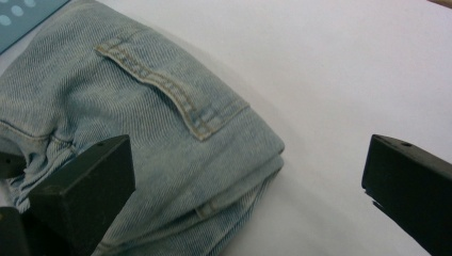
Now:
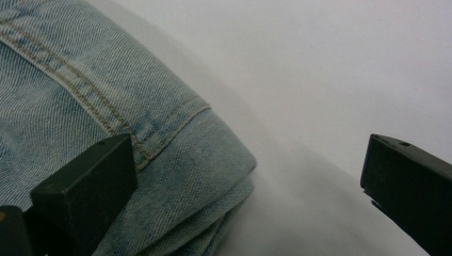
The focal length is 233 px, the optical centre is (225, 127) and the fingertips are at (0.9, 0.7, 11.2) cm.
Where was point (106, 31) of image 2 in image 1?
[176, 51]
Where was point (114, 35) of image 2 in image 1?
[183, 54]
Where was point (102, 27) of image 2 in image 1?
[174, 48]
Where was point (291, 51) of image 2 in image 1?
[306, 68]
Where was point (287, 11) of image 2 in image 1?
[301, 38]
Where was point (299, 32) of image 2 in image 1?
[311, 54]
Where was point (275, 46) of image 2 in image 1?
[294, 64]
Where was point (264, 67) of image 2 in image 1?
[286, 80]
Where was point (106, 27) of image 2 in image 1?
[176, 48]
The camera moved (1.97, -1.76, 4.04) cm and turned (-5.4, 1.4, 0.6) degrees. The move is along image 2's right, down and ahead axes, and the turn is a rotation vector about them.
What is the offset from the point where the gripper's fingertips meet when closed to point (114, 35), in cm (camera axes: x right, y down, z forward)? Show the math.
Same point in image 1: (183, 54)
Lens distortion: small
Without the rotation = (183, 54) rotated by (5.4, -1.4, -0.6) degrees = (175, 29)
Disparity in x = 175 - 114 = 61 px
Pixels from centre = 175 - 225 = -50 px
Depth = (focal length × move right - pixels from centre × move ahead) / disparity = (233 × 1.97 - (-50) × 4.04) / 61 = (459.01 - (-202)) / 61 = 661.01 / 61 = 10.8 cm
Right of the camera = (x - centre x) × depth / focal length = (114 - 225) × 10.8 / 233 = -5.1 cm
Down from the camera = (y - centre y) × depth / focal length = (35 - 127) × 10.8 / 233 = -4.3 cm
Offset = (right, down, depth) - fingertips = (-5.1, -4.3, 10.8) - (0.9, 0.7, 11.2) = (-6.0, -5.0, -0.4) cm
Would closing now pinch that exact spot? no
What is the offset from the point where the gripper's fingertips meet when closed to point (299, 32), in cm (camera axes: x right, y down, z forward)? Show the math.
Same point in image 1: (311, 54)
Lens distortion: small
Without the rotation = (311, 54) rotated by (5.4, -1.4, -0.6) degrees = (307, 29)
Disparity in x = 307 - 299 = 8 px, too small to triangulate
Estimated depth ≈ 14.5 cm
Right of the camera = (x - centre x) × depth / focal length = (299 - 225) × 14.5 / 233 = 4.6 cm
Down from the camera = (y - centre y) × depth / focal length = (32 - 127) × 14.5 / 233 = -5.9 cm
Offset = (right, down, depth) - fingertips = (4.6, -5.9, 14.5) - (0.9, 0.7, 11.2) = (3.7, -6.6, 3.3) cm
Would closing now pinch that exact spot? no
